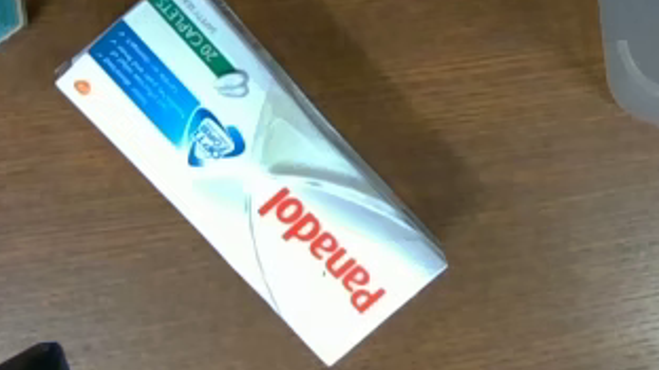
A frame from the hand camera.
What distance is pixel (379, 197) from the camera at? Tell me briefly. The estimated depth of pixel (379, 197) from the camera is 21.3 cm.
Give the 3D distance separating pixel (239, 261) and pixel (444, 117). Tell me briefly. The straight-line distance between pixel (239, 261) and pixel (444, 117) is 8.3 cm.
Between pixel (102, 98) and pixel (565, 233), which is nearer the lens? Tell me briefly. Of pixel (565, 233) and pixel (102, 98), the shallower in depth is pixel (102, 98).
